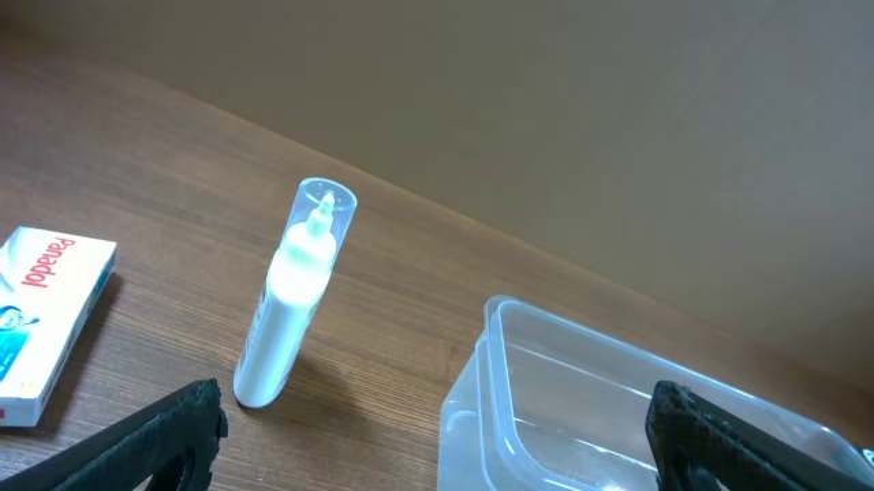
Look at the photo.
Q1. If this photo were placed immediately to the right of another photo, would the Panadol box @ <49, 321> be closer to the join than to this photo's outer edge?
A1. Yes.

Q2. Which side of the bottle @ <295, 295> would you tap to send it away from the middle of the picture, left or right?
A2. Right.

